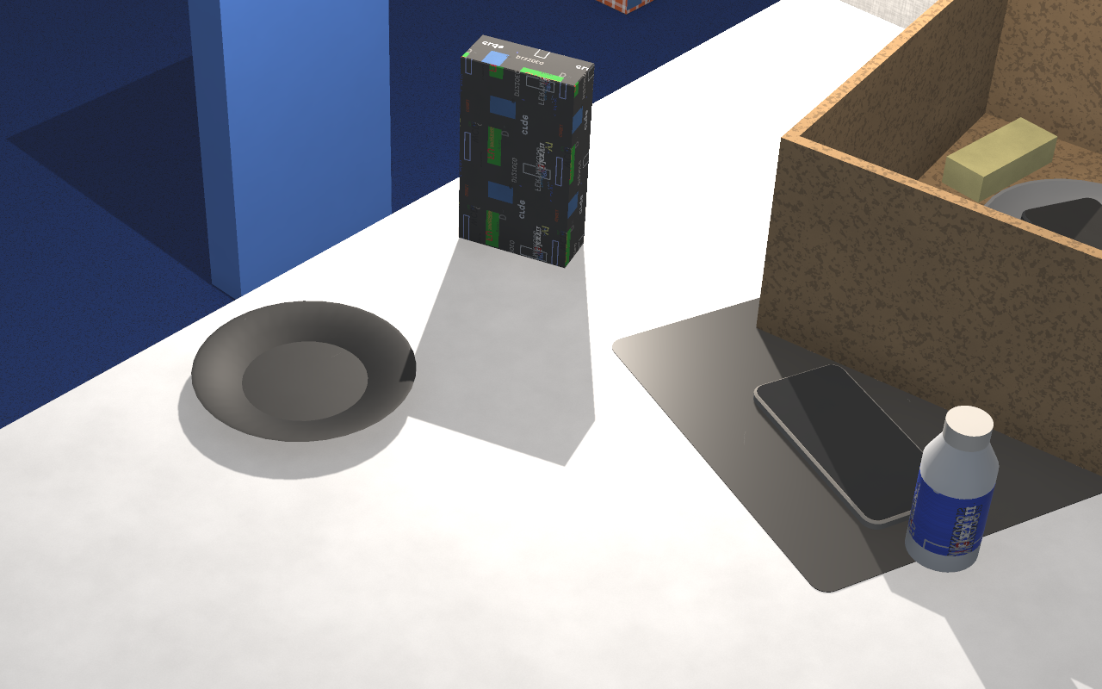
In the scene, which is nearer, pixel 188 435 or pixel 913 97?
pixel 188 435

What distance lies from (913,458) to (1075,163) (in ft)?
1.444

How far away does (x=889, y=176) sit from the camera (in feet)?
4.457

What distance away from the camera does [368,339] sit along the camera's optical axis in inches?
57.17

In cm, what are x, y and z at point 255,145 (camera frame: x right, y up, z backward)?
(-39.2, 26.3, -261.9)

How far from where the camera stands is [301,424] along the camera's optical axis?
1.379m

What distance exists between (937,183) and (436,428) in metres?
0.522

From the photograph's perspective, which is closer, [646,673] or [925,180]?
[646,673]

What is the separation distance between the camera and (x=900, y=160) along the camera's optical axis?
5.256 ft

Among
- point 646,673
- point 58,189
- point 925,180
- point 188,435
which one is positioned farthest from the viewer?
point 58,189

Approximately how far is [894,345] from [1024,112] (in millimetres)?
397

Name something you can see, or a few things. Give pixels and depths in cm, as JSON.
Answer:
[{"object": "plate", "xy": [303, 371], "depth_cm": 143.1}, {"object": "bottle", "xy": [953, 493], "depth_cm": 125.6}]

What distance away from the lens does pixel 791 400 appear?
55.87 inches

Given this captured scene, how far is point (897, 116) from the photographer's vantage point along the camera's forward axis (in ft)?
5.102

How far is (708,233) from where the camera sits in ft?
5.228

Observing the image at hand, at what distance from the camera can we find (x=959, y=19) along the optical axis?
1.591 metres

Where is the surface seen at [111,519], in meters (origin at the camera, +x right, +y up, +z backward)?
(-0.291, -0.116, -1.309)

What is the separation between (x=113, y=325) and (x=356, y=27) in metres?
0.524
